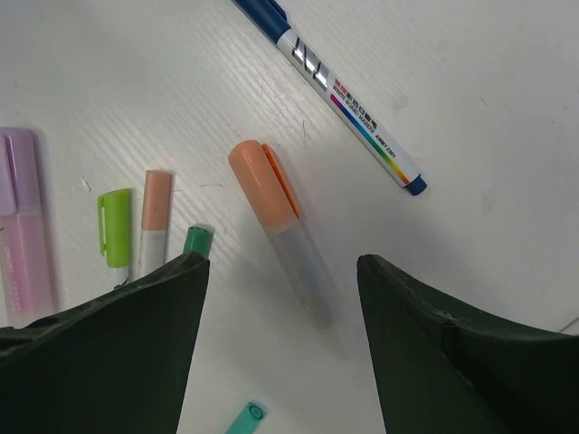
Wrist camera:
To line up with the teal cap at (200, 235), does the gripper go right or left? Format: JSON
Answer:
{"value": "left"}
is the gripper more than 10 millimeters off target relative to the orange cap at (254, 162)? Format: JSON
Answer:
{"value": true}
Hey, in this wrist-cam shot, is the orange cap at (254, 162) down or up from the blue pen at (268, 15)? Format: JSON
Answer:
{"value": "down"}
The teal cap at (200, 235) stays where it is. Does the orange cap at (254, 162) need to move up or down in the image to get there? Format: JSON
Answer:
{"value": "down"}
